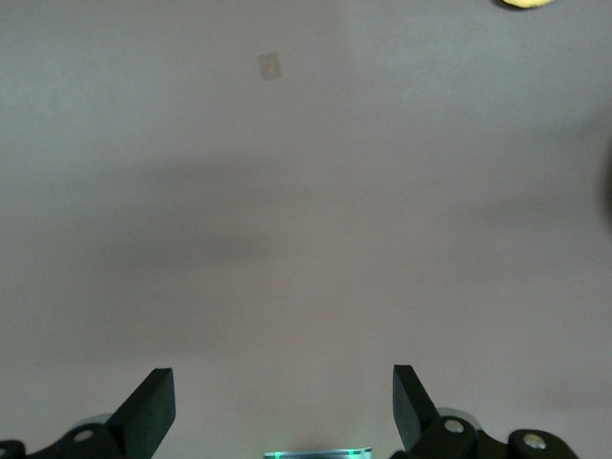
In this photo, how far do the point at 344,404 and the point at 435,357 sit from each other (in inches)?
6.81

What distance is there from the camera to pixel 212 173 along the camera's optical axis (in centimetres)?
49.9

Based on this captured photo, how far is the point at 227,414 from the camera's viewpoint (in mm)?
637

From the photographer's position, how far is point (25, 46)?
45.3 centimetres

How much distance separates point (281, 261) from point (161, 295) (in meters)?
0.19

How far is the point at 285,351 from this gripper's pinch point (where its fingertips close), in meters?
0.45

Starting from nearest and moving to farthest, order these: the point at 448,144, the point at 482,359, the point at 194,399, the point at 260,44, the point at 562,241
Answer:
the point at 260,44, the point at 448,144, the point at 562,241, the point at 482,359, the point at 194,399

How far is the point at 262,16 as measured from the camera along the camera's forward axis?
437 millimetres

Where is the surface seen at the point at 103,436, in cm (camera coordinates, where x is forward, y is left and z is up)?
(10.3, 5.8, -5.7)

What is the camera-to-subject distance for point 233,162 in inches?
19.42

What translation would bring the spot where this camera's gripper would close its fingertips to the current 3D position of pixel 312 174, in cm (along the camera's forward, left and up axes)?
(33.2, -1.5, 14.1)

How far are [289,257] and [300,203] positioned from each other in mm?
83

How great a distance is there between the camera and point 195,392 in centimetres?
62.3

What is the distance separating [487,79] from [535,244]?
0.786 feet

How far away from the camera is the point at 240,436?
2.142 feet

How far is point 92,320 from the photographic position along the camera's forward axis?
581mm

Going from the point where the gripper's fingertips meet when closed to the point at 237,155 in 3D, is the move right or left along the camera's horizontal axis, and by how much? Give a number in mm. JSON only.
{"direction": "left", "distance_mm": 84}

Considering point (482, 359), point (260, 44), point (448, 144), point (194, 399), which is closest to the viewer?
point (260, 44)

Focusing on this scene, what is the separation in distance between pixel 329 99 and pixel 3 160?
0.45m

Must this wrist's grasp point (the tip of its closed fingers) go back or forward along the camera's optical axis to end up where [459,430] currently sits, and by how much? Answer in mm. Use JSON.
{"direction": "back", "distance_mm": 64}

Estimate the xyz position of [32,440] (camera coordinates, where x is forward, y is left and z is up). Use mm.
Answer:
(665, 499, -373)

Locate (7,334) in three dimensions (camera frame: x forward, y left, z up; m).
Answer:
(0.592, 0.486, -0.162)

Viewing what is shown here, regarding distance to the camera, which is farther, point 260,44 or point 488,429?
point 488,429

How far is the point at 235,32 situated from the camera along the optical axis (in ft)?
1.46

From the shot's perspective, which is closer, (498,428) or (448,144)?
(448,144)

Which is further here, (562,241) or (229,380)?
(229,380)

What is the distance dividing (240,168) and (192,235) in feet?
0.40
